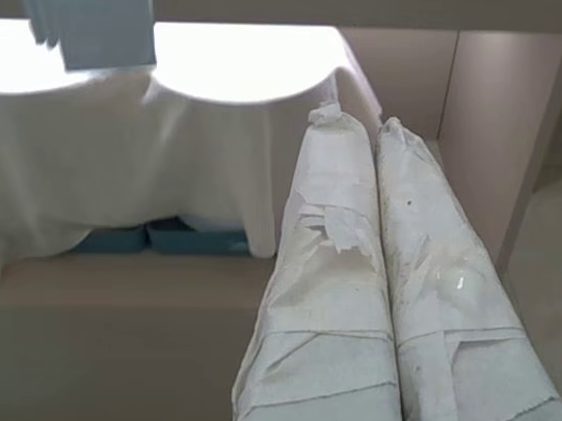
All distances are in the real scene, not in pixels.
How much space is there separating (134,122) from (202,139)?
8.0 cm

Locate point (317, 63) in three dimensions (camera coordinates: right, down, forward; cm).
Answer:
(4.3, -17.2, 78.4)

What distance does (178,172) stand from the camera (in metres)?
0.795

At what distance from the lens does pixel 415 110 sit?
1062 mm

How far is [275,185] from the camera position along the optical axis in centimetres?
76.7

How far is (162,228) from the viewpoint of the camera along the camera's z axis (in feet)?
2.876

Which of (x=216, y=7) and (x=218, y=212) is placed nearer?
(x=216, y=7)

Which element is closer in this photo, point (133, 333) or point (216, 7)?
point (216, 7)

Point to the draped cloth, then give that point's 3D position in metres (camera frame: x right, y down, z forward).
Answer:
(113, 147), at (-0.191, -0.073, 0.785)

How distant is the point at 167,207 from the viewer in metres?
0.843

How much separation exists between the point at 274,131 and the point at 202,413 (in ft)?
1.601

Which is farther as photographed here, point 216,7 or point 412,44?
point 412,44

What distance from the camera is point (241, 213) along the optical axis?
0.807 metres

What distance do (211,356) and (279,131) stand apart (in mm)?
342

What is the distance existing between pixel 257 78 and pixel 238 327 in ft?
1.045

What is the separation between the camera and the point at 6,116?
2.500 ft

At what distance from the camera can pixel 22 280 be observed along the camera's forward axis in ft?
2.837

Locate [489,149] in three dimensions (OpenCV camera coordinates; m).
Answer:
(0.252, -0.074, 0.801)
